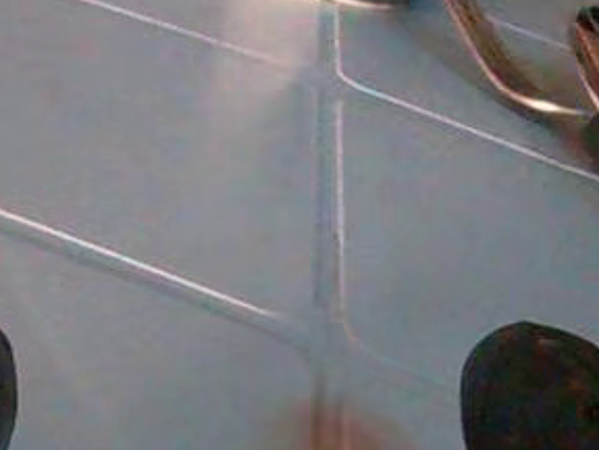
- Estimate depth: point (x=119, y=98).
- The depth at point (x=119, y=98) is 0.191 metres.
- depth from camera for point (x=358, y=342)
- The distance between the lens and point (x=358, y=342) is 0.148 metres.
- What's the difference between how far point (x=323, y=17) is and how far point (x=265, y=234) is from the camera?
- The depth gap between point (x=265, y=234) and the farther point (x=323, y=17) is 0.102 metres.
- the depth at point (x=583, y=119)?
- In this image, the depth of point (x=583, y=119) is roughly 0.254 metres.
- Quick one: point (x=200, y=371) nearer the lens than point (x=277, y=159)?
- yes
